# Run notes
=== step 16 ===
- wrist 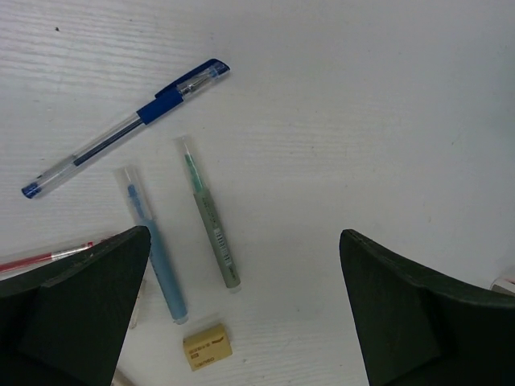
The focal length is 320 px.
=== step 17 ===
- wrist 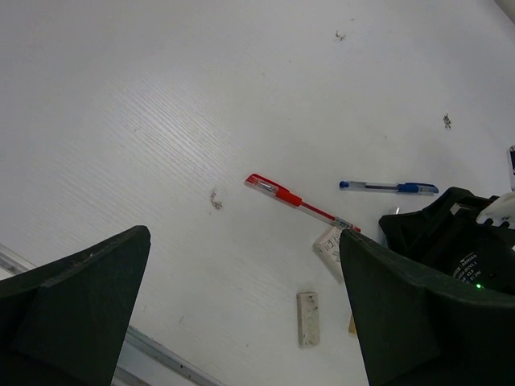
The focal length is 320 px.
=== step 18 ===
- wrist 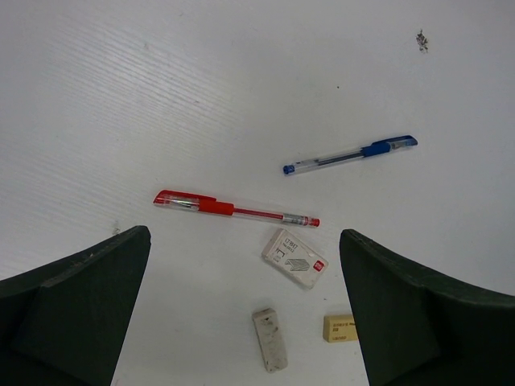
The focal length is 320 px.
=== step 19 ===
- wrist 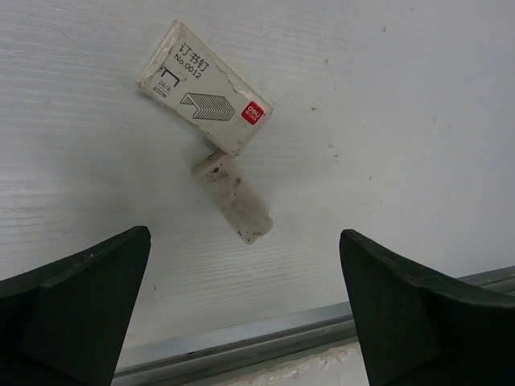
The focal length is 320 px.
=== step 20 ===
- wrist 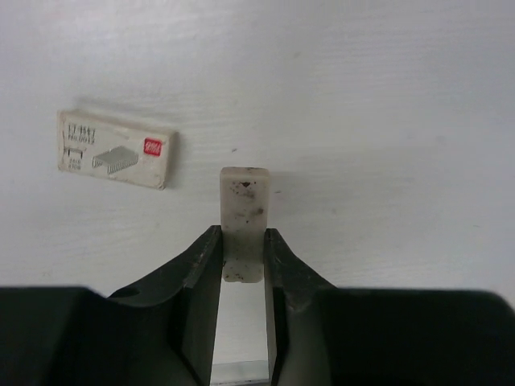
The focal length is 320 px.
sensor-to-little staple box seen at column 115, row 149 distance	15.4 centimeters
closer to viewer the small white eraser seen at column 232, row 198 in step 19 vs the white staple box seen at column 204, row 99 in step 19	the white staple box
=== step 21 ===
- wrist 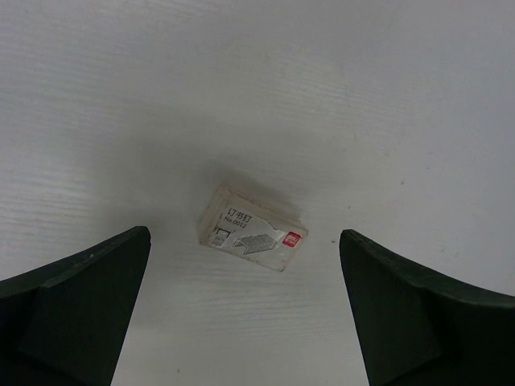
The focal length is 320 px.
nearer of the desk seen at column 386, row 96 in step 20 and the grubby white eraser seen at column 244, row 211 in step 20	the grubby white eraser
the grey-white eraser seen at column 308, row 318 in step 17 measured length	5.6 centimeters
